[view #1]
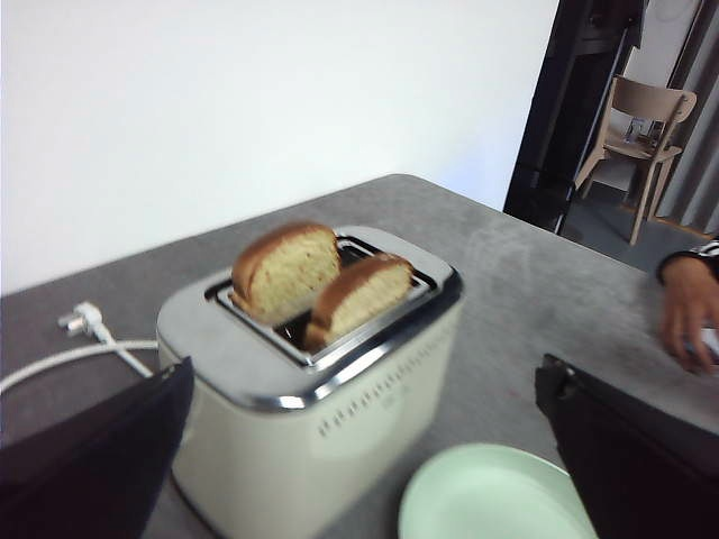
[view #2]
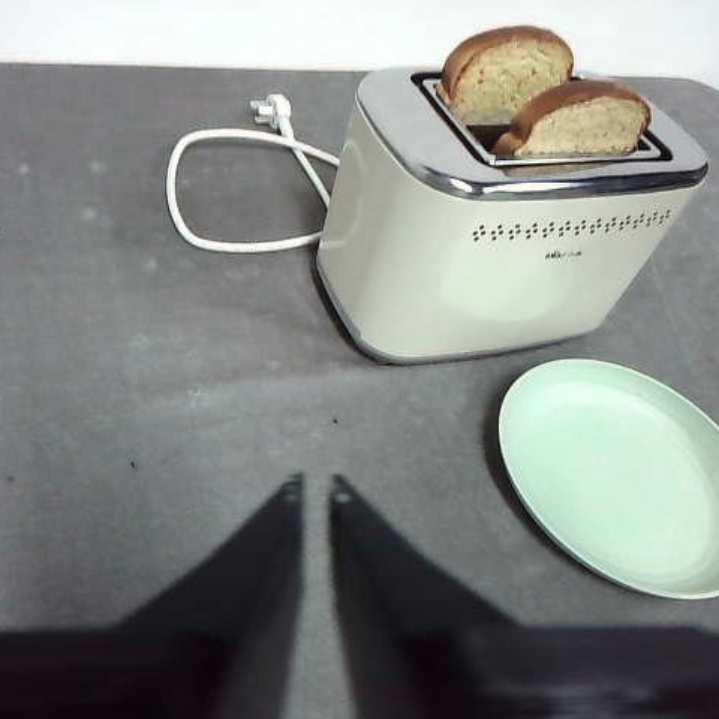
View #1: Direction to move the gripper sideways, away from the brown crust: right.
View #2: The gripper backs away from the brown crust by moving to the left.
